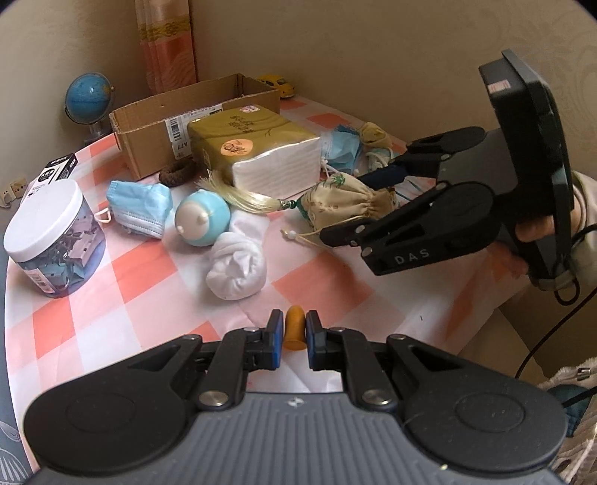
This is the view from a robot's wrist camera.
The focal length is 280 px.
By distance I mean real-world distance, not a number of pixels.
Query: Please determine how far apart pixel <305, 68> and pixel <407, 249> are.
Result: 47.5 cm
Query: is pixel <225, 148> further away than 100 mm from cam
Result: Yes
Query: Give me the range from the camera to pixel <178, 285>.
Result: 20.7 cm
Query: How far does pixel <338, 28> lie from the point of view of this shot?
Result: 35.2 cm
